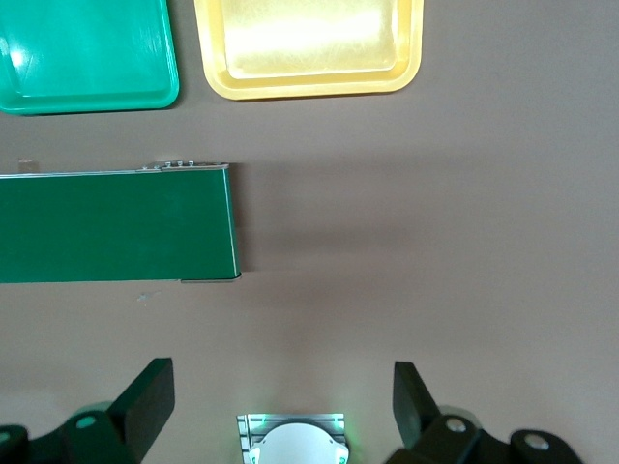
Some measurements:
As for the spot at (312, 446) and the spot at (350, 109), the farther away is the spot at (312, 446).
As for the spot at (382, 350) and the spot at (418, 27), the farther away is the spot at (382, 350).
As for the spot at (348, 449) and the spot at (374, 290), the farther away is the spot at (348, 449).
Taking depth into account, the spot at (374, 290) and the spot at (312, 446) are 30.5 cm apart.
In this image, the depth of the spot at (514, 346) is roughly 62.0 cm.
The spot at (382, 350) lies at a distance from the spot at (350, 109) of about 39.2 cm.
